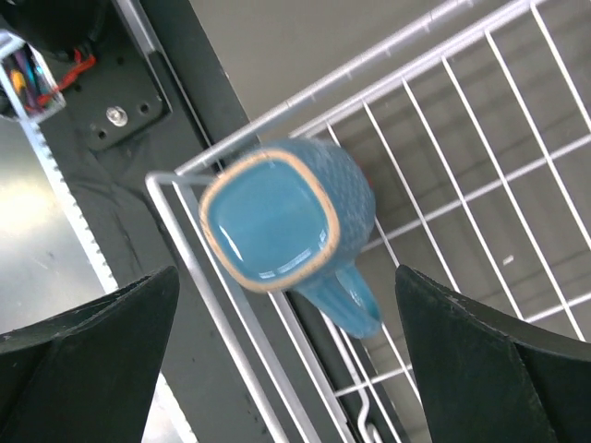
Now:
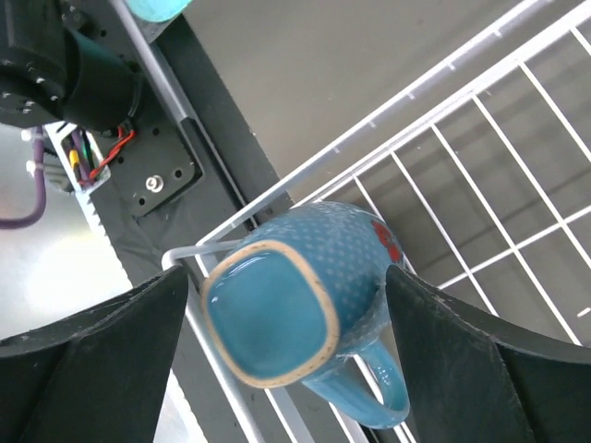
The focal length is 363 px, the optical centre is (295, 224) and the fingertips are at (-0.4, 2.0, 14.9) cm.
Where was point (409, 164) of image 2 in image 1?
[379, 118]
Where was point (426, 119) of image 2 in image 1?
[398, 76]
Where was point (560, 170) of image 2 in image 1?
[506, 135]
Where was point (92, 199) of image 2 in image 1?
[42, 129]
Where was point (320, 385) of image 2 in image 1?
[313, 293]
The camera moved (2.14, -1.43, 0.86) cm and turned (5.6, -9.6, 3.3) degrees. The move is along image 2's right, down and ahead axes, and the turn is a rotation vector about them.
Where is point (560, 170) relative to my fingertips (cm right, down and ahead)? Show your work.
Match in image 1: (506, 135)
Lens distortion: small
Corrected for the turn = (506, 135) rotated by (-5.6, 9.6, -3.3) degrees = (586, 149)
Shift in x = 586 − 560 = 26 px
Pixels from centre = 586 − 295 = 291 px
Depth = (focal length × move right − pixels from centre × move ahead) / shift = (363 × 2.14 − 291 × 0.86) / 26 = (776.82 − 250.26) / 26 = 526.56 / 26 = 20.3 cm
Right of the camera ≈ 15.0 cm
Down from the camera ≈ -3.1 cm
From the fingertips = (right, down, depth) − fingertips = (15.0, -3.1, 20.3) − (-0.4, 2.0, 14.9) = (15.4, -5.1, 5.4) cm
Between the fingers? no
